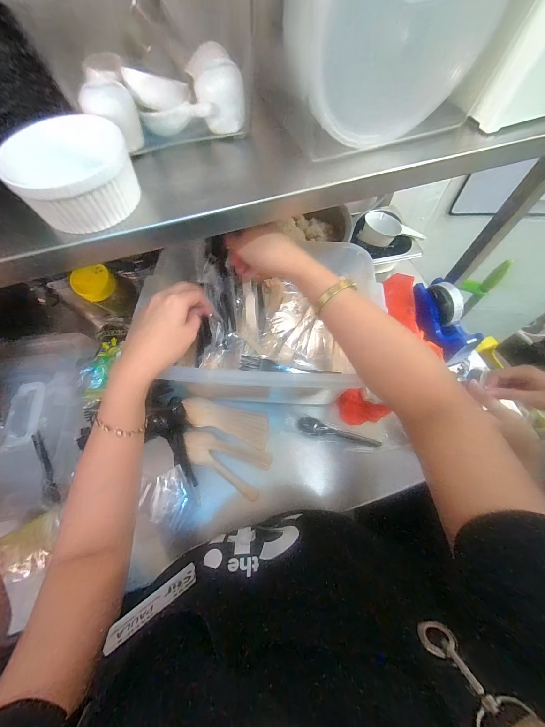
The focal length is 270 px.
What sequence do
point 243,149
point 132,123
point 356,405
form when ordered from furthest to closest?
point 356,405, point 243,149, point 132,123

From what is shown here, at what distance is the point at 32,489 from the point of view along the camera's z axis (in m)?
0.448

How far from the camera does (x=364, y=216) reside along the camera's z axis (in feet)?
1.951

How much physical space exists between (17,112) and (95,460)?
0.336m

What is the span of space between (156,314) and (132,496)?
20.4 centimetres

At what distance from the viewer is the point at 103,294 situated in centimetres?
49.5

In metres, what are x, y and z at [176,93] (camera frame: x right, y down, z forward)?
(-0.094, -0.263, 0.264)

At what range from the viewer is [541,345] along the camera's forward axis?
149.2 cm

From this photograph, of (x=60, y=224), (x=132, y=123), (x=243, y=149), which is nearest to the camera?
(x=60, y=224)

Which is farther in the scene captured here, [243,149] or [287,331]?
[287,331]

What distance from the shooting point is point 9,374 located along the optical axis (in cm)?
51.4

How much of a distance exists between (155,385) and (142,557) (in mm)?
270

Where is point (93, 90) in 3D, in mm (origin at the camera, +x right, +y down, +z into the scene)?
(-159, -243, 241)

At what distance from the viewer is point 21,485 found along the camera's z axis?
44.7 centimetres

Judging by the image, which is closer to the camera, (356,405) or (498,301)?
(356,405)

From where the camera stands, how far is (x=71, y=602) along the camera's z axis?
9.11 inches

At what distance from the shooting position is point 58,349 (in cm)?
56.3

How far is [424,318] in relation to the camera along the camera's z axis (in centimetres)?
52.7

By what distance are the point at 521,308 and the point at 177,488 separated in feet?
5.121

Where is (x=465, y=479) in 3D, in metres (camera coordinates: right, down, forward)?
(0.163, 0.098, 0.229)

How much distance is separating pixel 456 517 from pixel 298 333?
284mm

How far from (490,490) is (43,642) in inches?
14.45
